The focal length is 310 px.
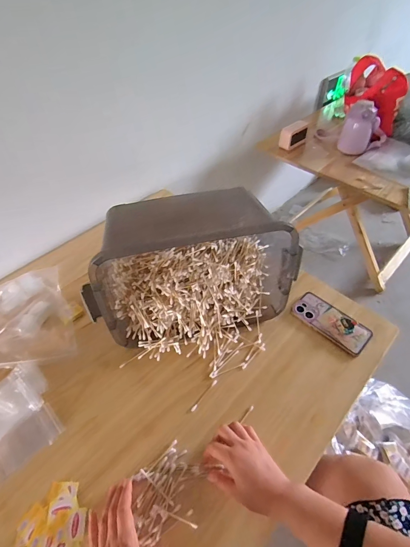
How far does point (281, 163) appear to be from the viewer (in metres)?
1.286

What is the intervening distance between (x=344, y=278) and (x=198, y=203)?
1.304 m

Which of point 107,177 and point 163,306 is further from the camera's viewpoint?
point 107,177

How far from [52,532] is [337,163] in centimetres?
128.7

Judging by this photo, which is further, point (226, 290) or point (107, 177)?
point (107, 177)

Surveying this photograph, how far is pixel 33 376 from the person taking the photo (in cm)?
59.5

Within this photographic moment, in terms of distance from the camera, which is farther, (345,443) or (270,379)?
(345,443)

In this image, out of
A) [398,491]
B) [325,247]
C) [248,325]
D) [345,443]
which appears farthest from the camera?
[325,247]

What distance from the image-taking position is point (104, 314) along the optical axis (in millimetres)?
561

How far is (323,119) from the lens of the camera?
65.86 inches

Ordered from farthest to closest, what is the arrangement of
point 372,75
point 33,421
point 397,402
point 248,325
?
point 372,75, point 397,402, point 248,325, point 33,421

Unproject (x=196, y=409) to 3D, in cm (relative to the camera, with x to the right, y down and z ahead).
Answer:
(-1.6, 25.0, 57.4)

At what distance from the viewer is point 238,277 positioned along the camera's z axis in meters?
0.663

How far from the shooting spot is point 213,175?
4.201ft

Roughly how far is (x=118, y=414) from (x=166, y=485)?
148mm

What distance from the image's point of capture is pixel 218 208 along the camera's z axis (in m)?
0.586

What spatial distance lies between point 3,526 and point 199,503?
293 millimetres

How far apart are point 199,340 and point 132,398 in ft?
0.550

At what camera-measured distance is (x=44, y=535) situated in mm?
459

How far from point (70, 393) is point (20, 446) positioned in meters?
0.108

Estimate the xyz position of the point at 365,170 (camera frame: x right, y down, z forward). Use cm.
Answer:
(58.8, -37.7, 114.3)

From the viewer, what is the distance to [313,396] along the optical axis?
1.916 ft

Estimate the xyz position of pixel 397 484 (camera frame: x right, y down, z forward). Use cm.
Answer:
(28.7, 31.5, 46.6)
